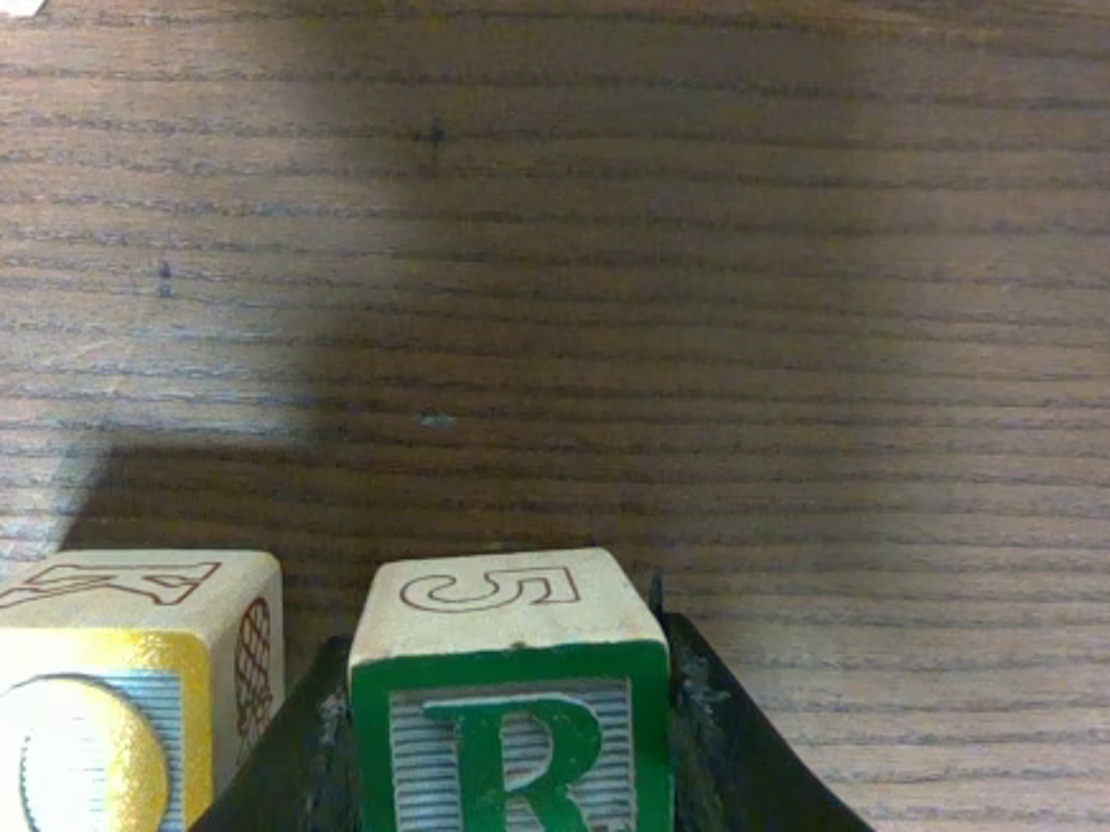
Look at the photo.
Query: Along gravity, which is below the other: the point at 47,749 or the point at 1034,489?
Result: the point at 1034,489
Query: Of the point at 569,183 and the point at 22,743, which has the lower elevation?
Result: the point at 569,183
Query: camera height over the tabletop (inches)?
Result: 4.1 in
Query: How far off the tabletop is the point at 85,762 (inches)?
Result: 1.2 in
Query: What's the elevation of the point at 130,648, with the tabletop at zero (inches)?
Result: 1.2 in
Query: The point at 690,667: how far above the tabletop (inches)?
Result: 1.2 in
